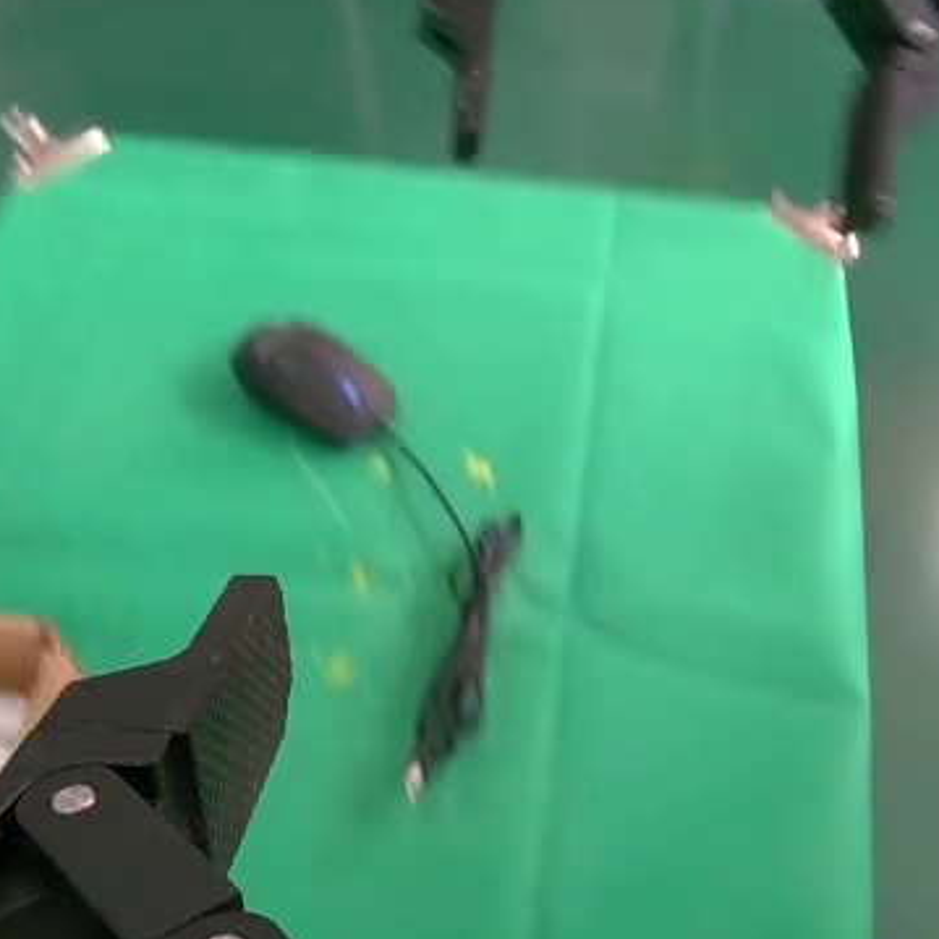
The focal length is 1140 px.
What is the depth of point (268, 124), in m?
1.968
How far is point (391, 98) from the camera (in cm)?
204.1
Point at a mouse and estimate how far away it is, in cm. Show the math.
Pixel: (309, 380)
Endpoints: (238, 342), (392, 420)
Size in pixels = √((392 - 238)² + (420 - 342)²) = 173 px
Real size ≈ 10.0 cm
Distance = focal length · real size / size in pixels = 1140 · 10.0 / 173 = 65.9 cm
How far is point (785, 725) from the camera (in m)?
0.560
